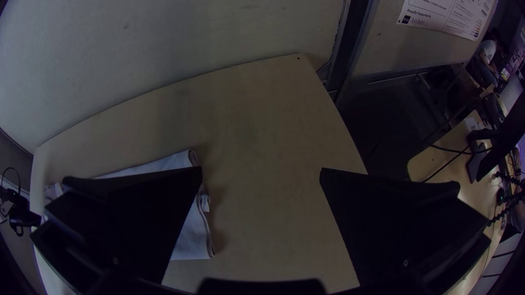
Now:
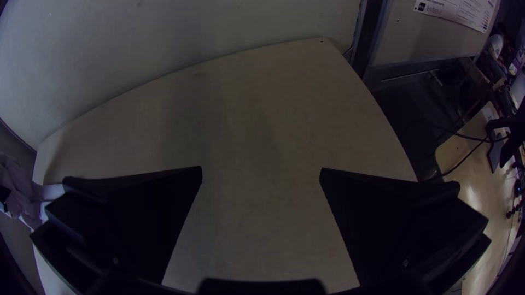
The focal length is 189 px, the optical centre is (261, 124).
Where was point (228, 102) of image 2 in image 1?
[209, 120]
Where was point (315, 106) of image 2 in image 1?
[285, 125]
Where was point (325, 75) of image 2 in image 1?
[297, 94]
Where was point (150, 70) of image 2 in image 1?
[141, 84]
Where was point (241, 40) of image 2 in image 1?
[223, 57]
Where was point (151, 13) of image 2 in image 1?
[140, 34]
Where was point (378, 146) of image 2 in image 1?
[339, 162]
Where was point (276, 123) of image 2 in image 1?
[249, 140]
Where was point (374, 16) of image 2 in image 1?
[354, 31]
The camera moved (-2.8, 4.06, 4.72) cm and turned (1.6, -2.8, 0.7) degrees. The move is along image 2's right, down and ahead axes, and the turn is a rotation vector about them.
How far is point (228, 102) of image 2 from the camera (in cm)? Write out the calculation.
Match in image 1: (209, 120)
Lens distortion: small
Without the rotation = (209, 120) rotated by (-1.6, 2.8, -0.7) degrees = (219, 126)
Disparity in y = 126 - 102 = 24 px
Pixels from centre = 126 - 124 = 2 px
Depth = (focal length × move down - pixels from centre × move ahead) / disparity = (189 × 4.06 - 2 × 4.72) / 24 = (767.34 - 9.44) / 24 = 757.9 / 24 = 31.6 cm
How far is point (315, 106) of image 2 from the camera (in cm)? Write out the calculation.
Match in image 1: (285, 125)
Lens distortion: small
Without the rotation = (285, 125) rotated by (-1.6, 2.8, -0.7) degrees = (295, 130)
Disparity in y = 130 - 106 = 24 px
Pixels from centre = 130 - 124 = 6 px
Depth = (focal length × move down - pixels from centre × move ahead) / disparity = (189 × 4.06 - 6 × 4.72) / 24 = (767.34 - 28.32) / 24 = 739.02 / 24 = 30.8 cm
